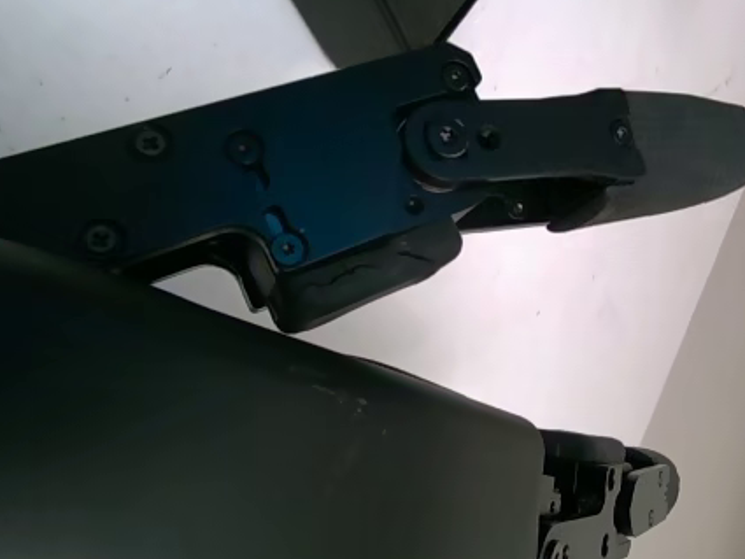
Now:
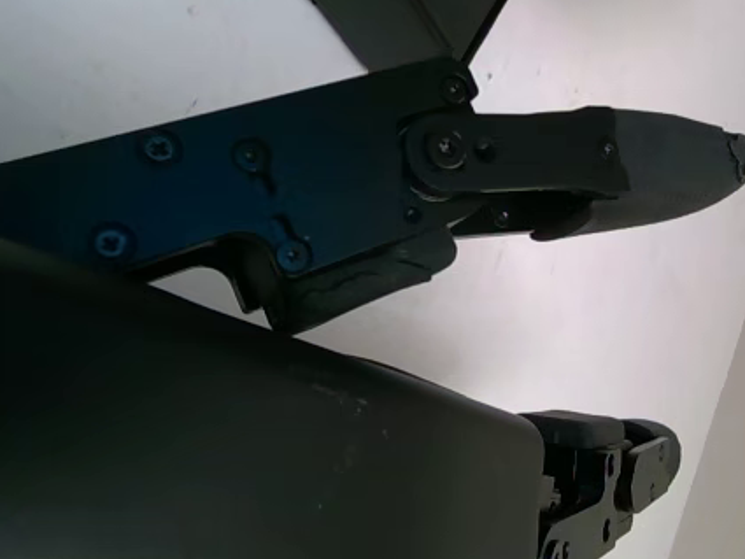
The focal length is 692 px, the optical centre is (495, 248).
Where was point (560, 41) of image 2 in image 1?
[518, 63]
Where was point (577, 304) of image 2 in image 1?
[517, 315]
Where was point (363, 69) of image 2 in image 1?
[330, 63]
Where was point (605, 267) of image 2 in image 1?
[547, 284]
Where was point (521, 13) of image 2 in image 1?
[483, 32]
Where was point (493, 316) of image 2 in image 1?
[434, 315]
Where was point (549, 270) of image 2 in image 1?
[492, 279]
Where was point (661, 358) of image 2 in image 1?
[596, 381]
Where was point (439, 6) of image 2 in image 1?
[404, 9]
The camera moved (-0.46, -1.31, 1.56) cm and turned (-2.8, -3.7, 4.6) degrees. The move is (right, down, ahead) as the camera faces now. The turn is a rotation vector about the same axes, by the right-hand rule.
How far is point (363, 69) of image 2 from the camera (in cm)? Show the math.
In image 1: (330, 63)
Lens distortion: small
With the camera's turn undone = (330, 63) rotated by (2.8, 3.7, -4.6) degrees = (359, 41)
Parallax in y = 41 − 69 = -28 px
Pixels from centre = 41 − 248 = -207 px
Depth = (focal length × move down − pixels from centre × move ahead) ÷ parallax = (692 × (-1.31) − (-207) × 1.56) ÷ (-28) = (-906.52 − (-322.92)) ÷ (-28) = -583.6 ÷ (-28) = 20.8 cm
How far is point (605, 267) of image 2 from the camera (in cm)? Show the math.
In image 1: (547, 284)
Lens distortion: small
With the camera's turn undone = (547, 284) rotated by (2.8, 3.7, -4.6) degrees = (593, 244)
Parallax in y = 244 − 267 = -23 px
Pixels from centre = 244 − 248 = -4 px
Depth = (focal length × move down − pixels from centre × move ahead) ÷ parallax = (692 × (-1.31) − (-4) × 1.56) ÷ (-23) = (-906.52 − (-6.24)) ÷ (-23) = -900.28 ÷ (-23) = 39.1 cm
